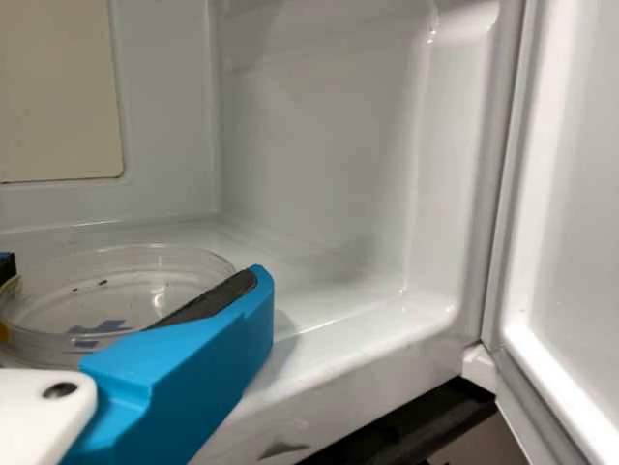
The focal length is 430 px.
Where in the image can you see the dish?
[97,302]

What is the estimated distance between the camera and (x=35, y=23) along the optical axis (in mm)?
310

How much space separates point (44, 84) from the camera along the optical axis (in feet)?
1.074

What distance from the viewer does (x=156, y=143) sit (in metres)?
0.380

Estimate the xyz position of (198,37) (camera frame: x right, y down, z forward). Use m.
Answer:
(-0.092, -0.162, 0.365)

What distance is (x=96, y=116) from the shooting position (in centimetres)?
35.1

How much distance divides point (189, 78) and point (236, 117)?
0.056m

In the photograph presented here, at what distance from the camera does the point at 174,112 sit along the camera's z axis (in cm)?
37.9

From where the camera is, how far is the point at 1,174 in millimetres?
333

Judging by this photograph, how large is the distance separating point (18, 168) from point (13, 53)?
0.083m

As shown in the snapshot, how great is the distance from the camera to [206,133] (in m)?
0.396

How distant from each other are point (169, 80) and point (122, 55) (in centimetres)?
3.9

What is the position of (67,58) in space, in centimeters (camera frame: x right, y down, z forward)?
(-18.1, -13.0, 32.8)

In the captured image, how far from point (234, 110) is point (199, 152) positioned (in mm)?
59

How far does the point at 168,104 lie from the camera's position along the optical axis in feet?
1.226
